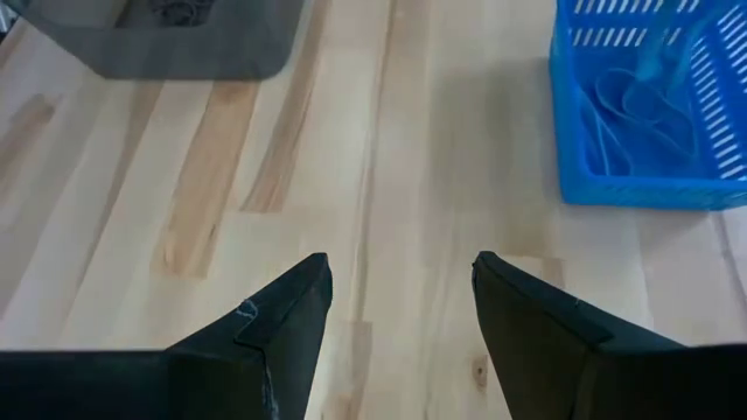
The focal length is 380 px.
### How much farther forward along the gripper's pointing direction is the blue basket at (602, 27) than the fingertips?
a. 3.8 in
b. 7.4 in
b

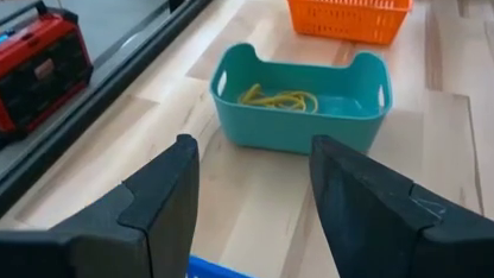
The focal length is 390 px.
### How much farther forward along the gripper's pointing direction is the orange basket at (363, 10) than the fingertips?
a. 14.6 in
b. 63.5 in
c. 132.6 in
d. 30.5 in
a

